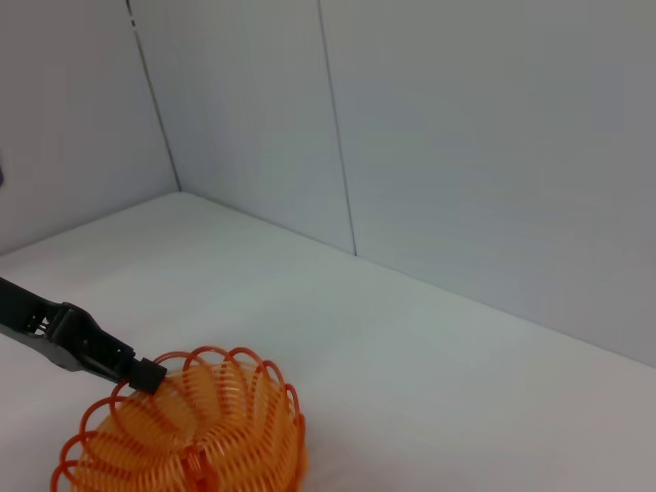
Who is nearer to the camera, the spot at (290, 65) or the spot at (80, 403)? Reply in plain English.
The spot at (80, 403), by the look of it.
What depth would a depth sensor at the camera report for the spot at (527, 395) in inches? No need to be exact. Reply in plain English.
Maybe 16 in.
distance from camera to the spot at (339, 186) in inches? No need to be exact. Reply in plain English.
I'd estimate 23 in.
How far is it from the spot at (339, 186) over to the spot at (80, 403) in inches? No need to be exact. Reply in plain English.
I'd say 11 in.
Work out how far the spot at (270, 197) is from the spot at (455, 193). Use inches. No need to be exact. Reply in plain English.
I get 11 in.
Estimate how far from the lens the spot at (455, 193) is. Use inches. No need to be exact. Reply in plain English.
Around 19 in.
